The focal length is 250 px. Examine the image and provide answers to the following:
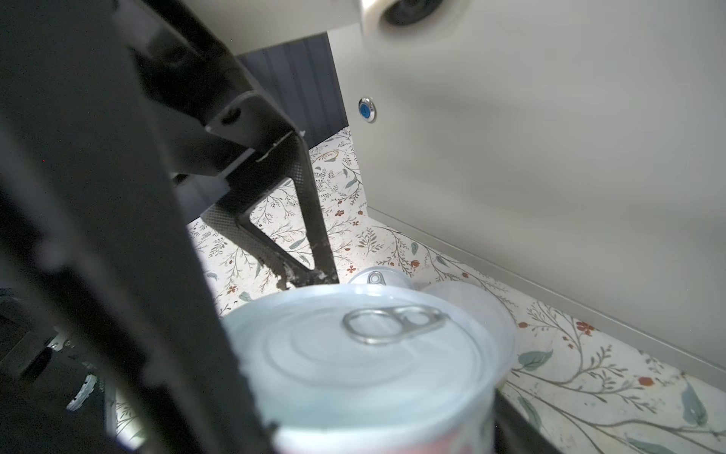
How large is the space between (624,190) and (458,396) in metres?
0.20

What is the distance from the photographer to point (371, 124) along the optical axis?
30.5cm

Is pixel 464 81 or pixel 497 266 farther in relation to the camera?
pixel 497 266

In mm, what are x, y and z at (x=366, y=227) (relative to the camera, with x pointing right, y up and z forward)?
(28, -10, 417)

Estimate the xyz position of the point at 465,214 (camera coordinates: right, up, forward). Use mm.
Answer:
(126, 7, 277)

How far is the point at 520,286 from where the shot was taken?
0.28 meters

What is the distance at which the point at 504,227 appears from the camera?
0.25m

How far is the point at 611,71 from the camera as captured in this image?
143 millimetres

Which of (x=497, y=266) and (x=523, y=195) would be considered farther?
(x=497, y=266)

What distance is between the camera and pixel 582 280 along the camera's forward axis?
0.22m

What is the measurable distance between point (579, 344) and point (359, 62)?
0.33 metres

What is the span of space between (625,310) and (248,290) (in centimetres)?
41.4

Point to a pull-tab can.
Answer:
[354, 354]

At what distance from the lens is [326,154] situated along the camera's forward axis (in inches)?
25.52

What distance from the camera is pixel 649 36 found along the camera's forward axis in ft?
0.42

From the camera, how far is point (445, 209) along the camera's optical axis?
29.5 centimetres

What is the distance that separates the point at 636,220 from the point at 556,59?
11.4cm

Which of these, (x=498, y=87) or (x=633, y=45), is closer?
(x=633, y=45)
